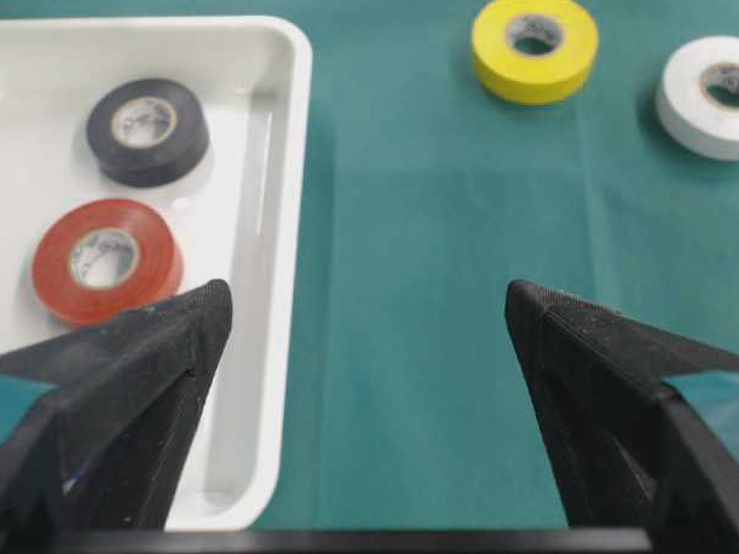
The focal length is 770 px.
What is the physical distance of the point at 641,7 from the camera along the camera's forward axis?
0.498m

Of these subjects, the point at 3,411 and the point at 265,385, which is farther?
the point at 265,385

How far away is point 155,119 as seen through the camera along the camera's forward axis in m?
0.462

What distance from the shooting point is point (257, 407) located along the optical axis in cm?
35.6

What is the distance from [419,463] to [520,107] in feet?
0.738

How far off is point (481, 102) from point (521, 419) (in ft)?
0.647

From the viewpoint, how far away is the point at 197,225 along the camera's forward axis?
1.426ft

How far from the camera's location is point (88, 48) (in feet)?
1.507

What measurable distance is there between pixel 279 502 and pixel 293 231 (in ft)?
0.431

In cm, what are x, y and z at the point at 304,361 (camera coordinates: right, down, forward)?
(-3.4, 4.3, 39.7)

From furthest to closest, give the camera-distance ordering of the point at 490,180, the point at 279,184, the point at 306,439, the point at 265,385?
the point at 490,180
the point at 279,184
the point at 306,439
the point at 265,385

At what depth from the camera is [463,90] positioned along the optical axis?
1.552ft

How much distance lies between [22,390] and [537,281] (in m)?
0.343

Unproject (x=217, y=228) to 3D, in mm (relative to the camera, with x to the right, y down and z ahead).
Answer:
(-86, -28, 434)

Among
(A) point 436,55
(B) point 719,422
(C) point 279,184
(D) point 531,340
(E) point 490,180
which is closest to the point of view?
(B) point 719,422

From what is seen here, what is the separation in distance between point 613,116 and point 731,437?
15.81 inches

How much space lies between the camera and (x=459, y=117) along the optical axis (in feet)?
1.520

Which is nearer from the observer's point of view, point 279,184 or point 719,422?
point 719,422

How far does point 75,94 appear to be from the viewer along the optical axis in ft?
1.576

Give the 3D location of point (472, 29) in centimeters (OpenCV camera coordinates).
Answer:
(6.6, -15.9, 49.4)

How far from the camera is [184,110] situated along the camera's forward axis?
0.445 m

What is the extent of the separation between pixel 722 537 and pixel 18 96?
495 mm

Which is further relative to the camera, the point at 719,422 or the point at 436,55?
the point at 436,55
